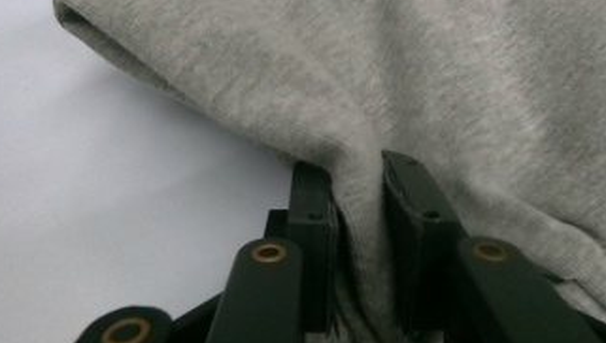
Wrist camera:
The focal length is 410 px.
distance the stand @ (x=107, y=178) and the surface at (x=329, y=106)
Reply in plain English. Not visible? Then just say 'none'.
none

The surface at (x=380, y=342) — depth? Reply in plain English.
Around 8.2 cm.

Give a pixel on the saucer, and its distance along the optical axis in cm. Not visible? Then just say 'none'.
none

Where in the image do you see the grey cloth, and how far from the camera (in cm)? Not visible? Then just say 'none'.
(x=480, y=53), 10.2 cm

